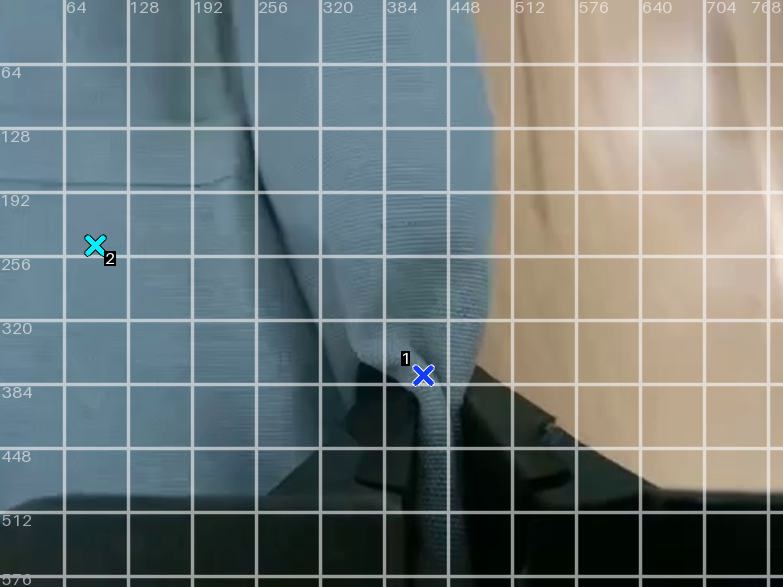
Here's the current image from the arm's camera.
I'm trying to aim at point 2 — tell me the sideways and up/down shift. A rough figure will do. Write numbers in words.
seven centimetres left / three centimetres up
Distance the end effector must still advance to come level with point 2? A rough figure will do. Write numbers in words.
one centimetre
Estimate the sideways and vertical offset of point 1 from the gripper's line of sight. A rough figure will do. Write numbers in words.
zero centimetres left / one centimetre up
